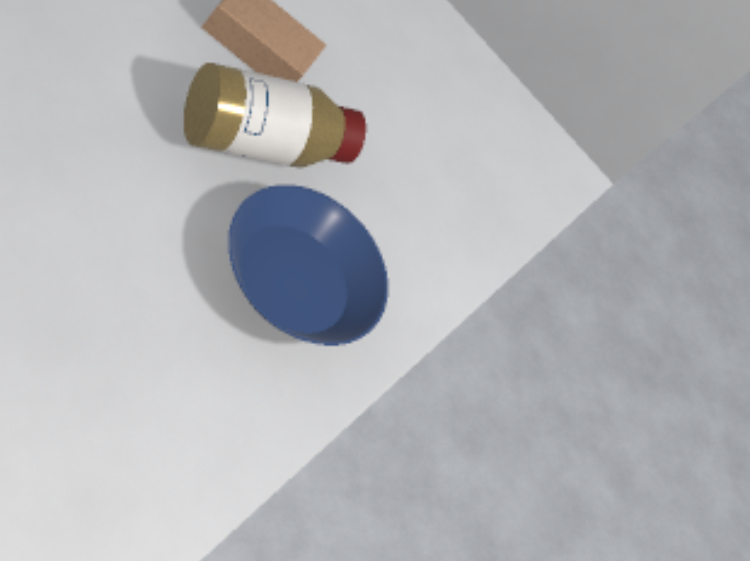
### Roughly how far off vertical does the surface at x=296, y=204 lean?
38°

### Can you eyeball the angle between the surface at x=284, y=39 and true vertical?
89°

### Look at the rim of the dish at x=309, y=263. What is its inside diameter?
9 cm

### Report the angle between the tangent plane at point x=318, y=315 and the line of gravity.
89°

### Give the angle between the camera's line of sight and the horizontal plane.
47°

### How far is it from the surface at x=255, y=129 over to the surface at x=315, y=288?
9 cm

